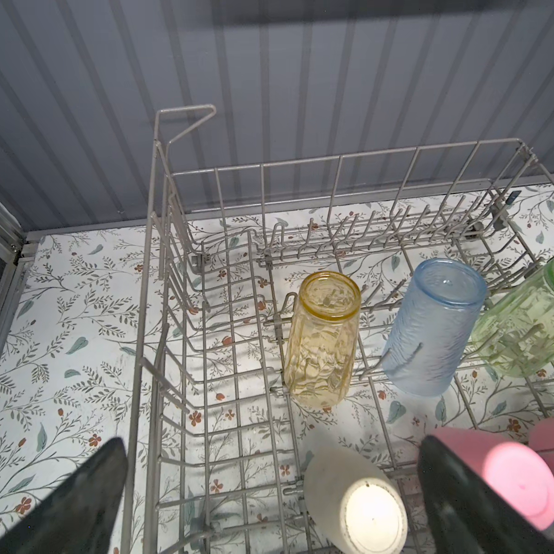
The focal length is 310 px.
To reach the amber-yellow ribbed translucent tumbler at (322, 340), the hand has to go right.
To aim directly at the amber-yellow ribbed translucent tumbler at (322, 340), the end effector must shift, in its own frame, down.
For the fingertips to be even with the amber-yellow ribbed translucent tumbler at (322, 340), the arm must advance 0.180 m.
